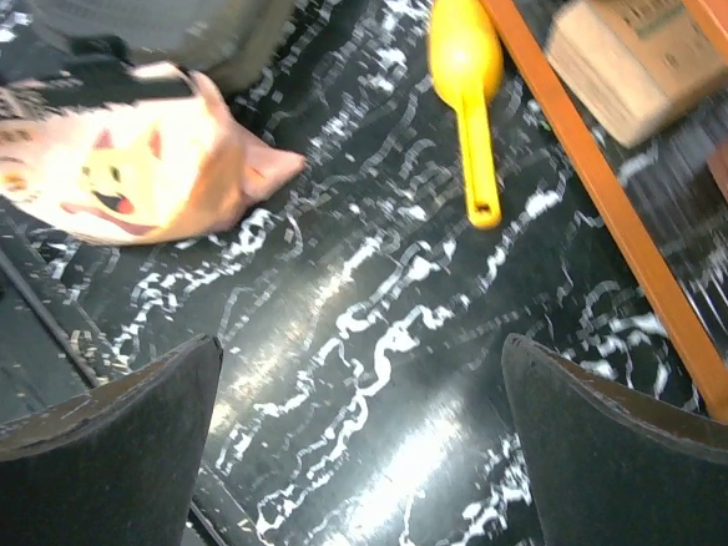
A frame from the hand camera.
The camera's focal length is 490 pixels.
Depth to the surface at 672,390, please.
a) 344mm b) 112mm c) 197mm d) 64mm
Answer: a
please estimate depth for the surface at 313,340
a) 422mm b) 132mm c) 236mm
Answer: a
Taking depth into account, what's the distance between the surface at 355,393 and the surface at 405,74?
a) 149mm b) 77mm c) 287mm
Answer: c
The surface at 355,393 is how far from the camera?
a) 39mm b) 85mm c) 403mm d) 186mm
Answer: c
